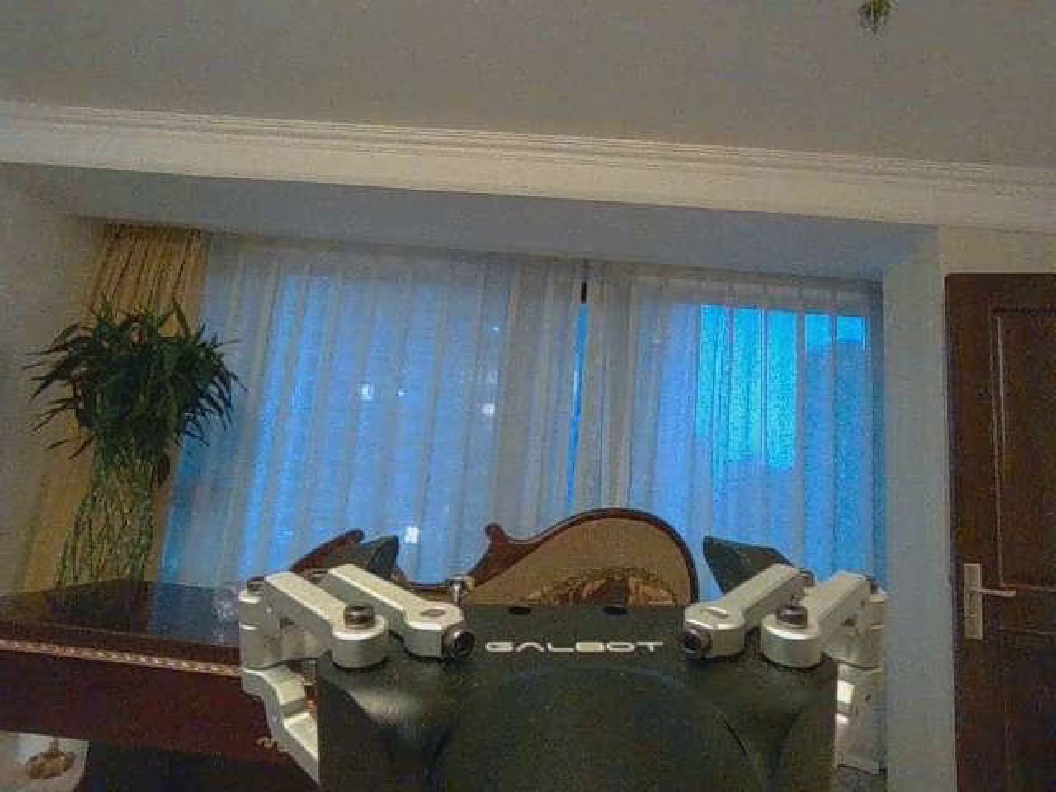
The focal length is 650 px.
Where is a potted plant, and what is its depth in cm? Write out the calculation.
Pixel: (141, 380)
Edge pixels: (127, 312), (150, 553)
Apparent span = sqrt((150 - 127)**2 + (553 - 312)**2) = 242 px
Actual span ~ 99.3 cm
Distance from the camera = focal length * actual span / apparent span = 650 * 99.3 / 242 = 266.7 cm
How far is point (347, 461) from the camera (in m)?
3.323
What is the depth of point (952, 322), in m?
2.240
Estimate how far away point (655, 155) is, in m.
2.500
